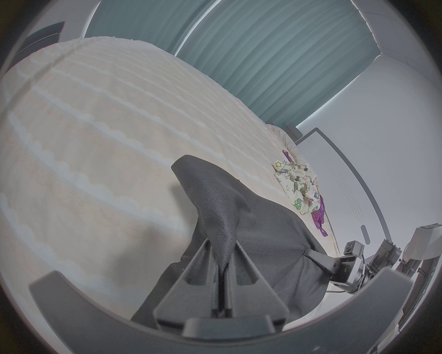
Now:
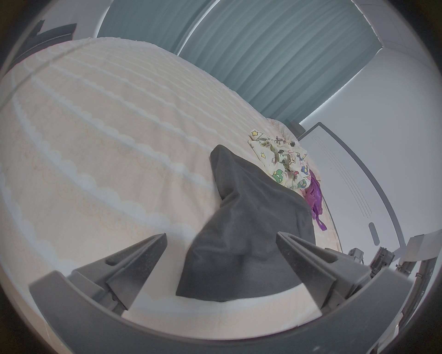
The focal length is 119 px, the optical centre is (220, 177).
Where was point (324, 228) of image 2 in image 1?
[326, 234]
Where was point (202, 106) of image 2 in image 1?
[237, 143]
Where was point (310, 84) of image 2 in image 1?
[309, 89]
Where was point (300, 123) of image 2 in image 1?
[296, 126]
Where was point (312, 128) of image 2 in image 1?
[309, 133]
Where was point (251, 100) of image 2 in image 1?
[251, 105]
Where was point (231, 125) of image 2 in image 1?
[260, 159]
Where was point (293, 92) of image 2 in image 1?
[292, 96]
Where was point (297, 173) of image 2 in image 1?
[312, 200]
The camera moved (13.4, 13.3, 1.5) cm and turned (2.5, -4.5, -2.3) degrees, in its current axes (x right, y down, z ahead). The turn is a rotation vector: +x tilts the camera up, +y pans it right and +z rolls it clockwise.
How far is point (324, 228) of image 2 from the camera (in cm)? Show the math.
In image 1: (326, 234)
Lens distortion: too large to triangulate
Depth by eye ~ 42.4 cm
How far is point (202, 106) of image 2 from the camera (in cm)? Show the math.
In image 1: (237, 143)
Lens distortion: too large to triangulate
Depth by eye ~ 33.0 cm
